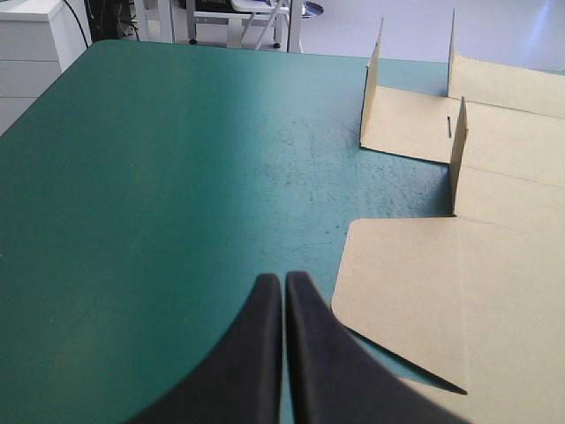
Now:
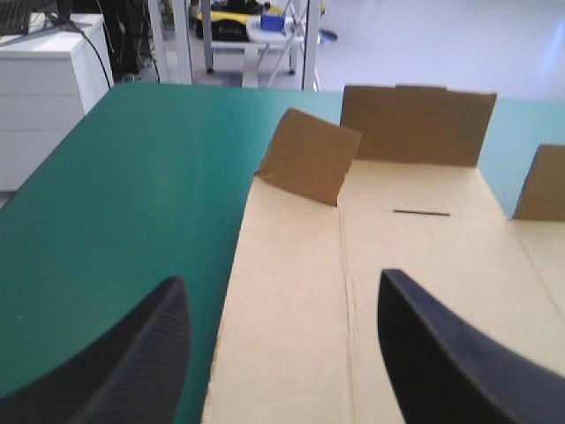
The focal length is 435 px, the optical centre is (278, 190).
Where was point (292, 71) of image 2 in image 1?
[277, 44]
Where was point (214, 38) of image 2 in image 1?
[197, 7]
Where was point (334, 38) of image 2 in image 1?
[319, 10]
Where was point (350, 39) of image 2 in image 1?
[336, 12]
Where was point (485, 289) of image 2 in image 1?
[455, 234]
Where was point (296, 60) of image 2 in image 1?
[280, 32]
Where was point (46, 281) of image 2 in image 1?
[28, 224]
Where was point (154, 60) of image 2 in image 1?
[135, 28]
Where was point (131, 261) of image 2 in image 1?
[114, 207]
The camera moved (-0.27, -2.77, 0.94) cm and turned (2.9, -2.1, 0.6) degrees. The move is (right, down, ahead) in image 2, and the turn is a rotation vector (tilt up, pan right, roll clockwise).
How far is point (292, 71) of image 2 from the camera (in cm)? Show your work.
Match in image 1: (277, 44)
Lens distortion: small
Without the rotation = (277, 44) rotated by (-2.9, 2.1, -0.6) degrees = (291, 68)
Disparity in y = 68 - 71 = -3 px, too small to triangulate
Depth by eye ≈ 310.2 cm
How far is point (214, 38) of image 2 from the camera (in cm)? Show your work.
Match in image 1: (197, 7)
Lens distortion: small
Without the rotation = (197, 7) rotated by (-2.9, 2.1, -0.6) degrees = (213, 34)
Disparity in y = 34 - 38 = -4 px, too small to triangulate
Depth by eye ≈ 309.4 cm
